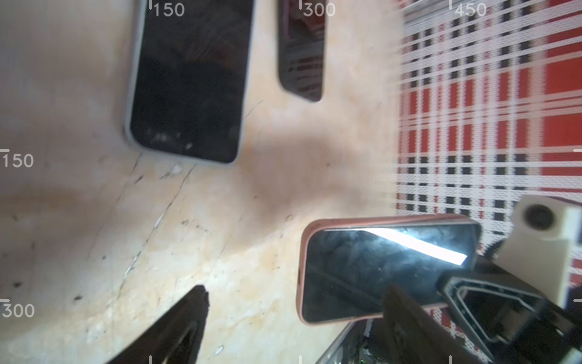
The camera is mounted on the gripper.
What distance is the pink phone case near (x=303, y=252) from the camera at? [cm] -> ~13.7 centimetres
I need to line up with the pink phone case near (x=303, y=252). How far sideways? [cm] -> Right: 0.7 centimetres
